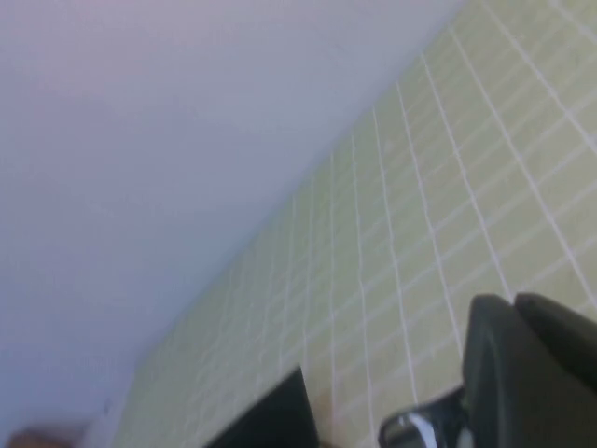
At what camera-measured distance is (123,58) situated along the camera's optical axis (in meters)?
0.780

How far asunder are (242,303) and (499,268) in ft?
1.842

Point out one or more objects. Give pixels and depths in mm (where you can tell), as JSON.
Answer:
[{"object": "pale wall", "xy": [169, 140], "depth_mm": 860}, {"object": "green white-gridded desk", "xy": [420, 215], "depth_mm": 571}, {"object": "black glasses case", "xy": [275, 421]}]

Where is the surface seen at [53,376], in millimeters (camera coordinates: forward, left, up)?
(1277, 543, -314)

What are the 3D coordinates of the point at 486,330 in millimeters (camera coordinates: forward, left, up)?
(107, -36, -18)

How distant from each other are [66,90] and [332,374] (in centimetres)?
56.4

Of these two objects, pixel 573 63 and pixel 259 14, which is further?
pixel 259 14

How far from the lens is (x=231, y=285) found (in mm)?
1024

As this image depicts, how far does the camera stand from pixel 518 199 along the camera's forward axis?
0.445 metres

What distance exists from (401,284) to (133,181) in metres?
0.539

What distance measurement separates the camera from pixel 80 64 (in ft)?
2.591

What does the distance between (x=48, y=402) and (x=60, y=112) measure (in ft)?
2.659

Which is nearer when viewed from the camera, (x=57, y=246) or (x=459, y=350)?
(x=459, y=350)

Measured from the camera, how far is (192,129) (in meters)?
0.846

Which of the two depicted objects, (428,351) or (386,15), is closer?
(428,351)

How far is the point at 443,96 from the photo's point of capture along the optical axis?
0.668m

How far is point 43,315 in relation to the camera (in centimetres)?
113.0

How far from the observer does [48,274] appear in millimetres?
1055
